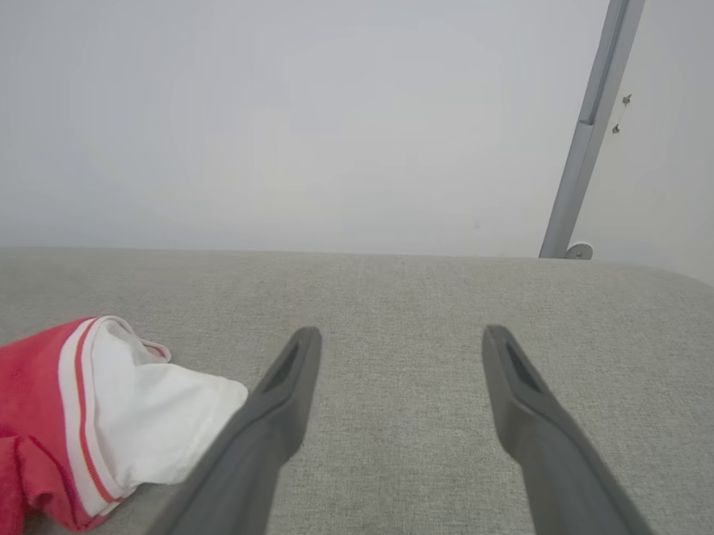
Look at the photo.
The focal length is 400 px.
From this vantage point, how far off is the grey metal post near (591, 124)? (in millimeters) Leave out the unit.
527
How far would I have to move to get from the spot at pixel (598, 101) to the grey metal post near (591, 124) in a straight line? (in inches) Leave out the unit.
1.3
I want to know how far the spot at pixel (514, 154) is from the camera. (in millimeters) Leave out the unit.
509
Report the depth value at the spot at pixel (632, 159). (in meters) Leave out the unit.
0.558
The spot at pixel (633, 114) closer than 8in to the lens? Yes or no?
No
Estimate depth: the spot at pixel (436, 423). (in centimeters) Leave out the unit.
24.2
